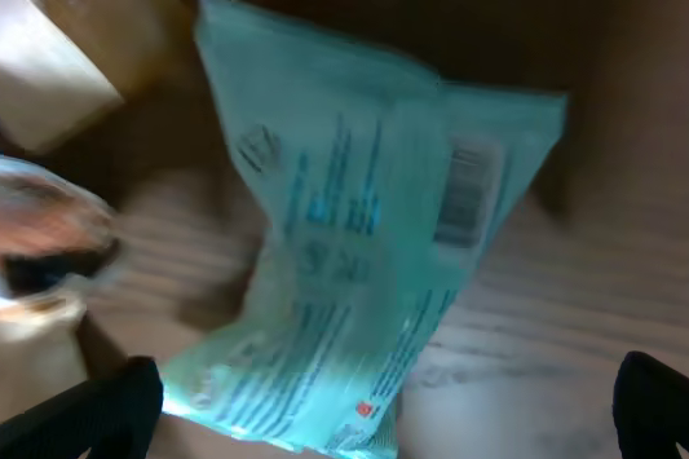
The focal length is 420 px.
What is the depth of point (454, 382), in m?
0.15
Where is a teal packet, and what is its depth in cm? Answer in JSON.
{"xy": [388, 157], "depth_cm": 8.9}
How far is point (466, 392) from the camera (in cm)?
14.9
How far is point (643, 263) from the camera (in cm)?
12.9
